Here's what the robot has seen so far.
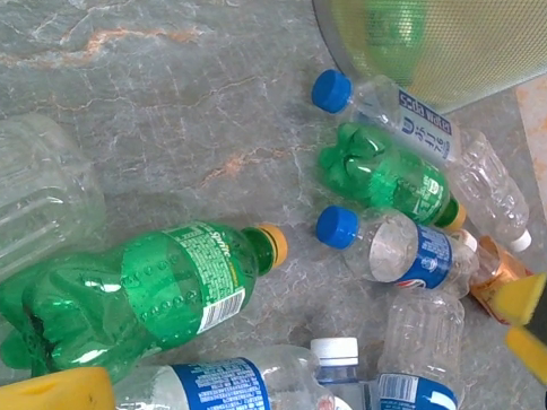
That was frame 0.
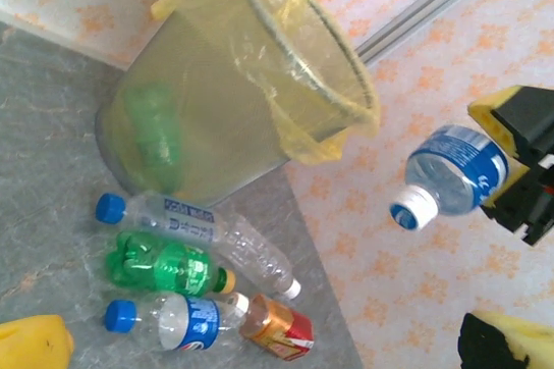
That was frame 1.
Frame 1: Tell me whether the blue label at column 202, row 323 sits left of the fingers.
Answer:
Yes
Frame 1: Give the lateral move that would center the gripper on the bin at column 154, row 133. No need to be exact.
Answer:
124 millimeters to the left
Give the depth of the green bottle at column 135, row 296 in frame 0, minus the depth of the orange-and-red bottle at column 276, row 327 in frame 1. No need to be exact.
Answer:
-320 millimeters
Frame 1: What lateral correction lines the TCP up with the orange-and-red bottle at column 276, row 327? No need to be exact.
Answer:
20 millimeters to the right
